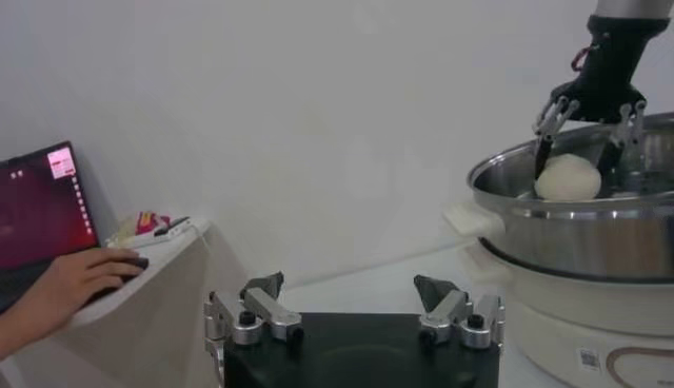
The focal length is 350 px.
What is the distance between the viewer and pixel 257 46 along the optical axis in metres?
0.666

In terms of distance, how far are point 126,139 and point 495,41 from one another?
0.771 meters

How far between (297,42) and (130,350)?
85.7 cm

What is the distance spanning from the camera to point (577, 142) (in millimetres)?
477

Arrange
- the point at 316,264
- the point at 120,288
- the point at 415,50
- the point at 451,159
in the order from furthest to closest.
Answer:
the point at 316,264, the point at 451,159, the point at 415,50, the point at 120,288

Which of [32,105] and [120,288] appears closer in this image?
[120,288]

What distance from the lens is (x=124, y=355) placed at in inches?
34.95

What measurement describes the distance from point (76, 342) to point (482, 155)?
42.84 inches

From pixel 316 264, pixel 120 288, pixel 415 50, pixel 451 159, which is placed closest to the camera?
pixel 120 288

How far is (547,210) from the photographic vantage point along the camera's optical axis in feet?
0.999

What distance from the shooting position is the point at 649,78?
0.631 metres

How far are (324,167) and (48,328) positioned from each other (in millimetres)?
495

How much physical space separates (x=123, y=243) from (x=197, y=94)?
1.105 ft

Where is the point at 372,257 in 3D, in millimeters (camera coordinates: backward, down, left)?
(-766, 137, -74)

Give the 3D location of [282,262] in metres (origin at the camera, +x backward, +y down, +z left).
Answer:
(-0.789, 0.151, 0.127)

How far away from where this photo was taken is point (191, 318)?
2.764 ft

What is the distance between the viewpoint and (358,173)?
0.719 metres

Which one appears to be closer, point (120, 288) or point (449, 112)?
point (120, 288)

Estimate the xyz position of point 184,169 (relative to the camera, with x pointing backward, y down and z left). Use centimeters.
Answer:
(-74.8, -5.7, 33.3)

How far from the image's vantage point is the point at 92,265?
1.528 feet

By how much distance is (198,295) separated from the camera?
32.38 inches

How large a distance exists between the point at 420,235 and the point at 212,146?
1.581 feet

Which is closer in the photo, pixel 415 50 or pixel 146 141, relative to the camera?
pixel 415 50
